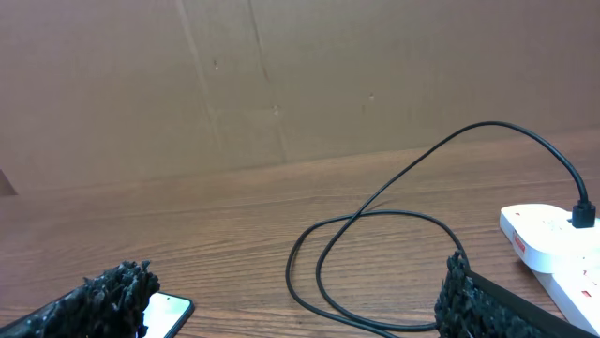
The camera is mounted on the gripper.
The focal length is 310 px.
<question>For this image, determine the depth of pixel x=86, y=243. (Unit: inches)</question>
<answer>20.7 in</answer>
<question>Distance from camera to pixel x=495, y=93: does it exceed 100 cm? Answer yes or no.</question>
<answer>No</answer>
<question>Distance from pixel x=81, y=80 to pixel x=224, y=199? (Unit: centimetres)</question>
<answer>44.5 cm</answer>
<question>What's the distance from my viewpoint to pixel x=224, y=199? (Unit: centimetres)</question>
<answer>56.7 cm</answer>
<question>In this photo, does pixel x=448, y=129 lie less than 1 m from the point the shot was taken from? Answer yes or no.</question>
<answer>Yes</answer>
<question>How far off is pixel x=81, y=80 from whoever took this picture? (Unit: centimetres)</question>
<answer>67.4 cm</answer>
